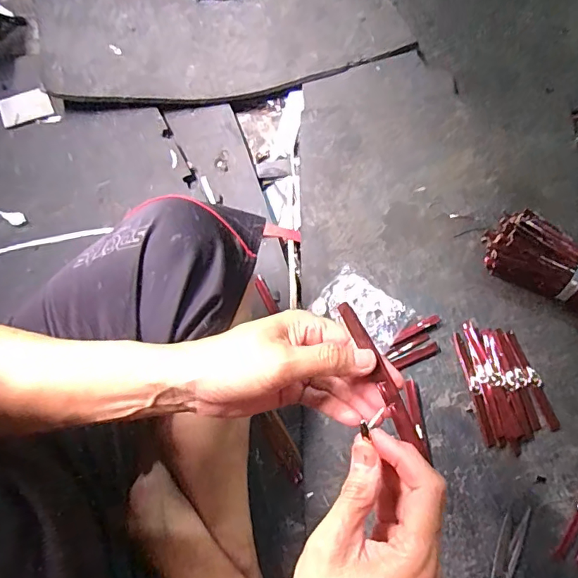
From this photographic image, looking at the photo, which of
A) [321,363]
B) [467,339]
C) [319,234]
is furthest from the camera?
[319,234]

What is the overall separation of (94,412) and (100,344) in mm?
48

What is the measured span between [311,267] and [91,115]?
406mm

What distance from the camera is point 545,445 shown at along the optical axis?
549 mm

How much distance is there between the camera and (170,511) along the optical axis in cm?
46.4

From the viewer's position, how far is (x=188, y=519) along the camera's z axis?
1.522 ft

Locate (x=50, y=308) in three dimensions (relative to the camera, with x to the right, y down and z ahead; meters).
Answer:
(-0.219, 0.020, 0.451)

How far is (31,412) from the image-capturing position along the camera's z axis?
0.333 metres

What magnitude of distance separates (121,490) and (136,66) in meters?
0.650

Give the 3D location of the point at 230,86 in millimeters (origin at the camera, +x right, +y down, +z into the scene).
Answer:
(-90, -322, 795)

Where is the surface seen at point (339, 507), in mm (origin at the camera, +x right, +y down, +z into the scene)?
(30, 127, 257)

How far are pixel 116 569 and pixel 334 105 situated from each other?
0.685 meters

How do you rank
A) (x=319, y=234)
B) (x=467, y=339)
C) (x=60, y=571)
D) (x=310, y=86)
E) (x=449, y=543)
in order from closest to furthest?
(x=60, y=571)
(x=449, y=543)
(x=467, y=339)
(x=319, y=234)
(x=310, y=86)

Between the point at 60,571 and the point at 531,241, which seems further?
the point at 531,241

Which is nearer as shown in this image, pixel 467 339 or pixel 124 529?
pixel 124 529

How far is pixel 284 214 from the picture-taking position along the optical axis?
0.713 metres

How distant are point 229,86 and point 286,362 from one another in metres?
0.633

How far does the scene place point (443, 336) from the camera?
0.606m

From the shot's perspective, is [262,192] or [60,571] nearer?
[60,571]

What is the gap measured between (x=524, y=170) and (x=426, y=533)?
66.0cm

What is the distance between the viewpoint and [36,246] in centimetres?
65.7

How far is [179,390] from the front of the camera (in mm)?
311

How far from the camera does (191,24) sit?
86.9cm
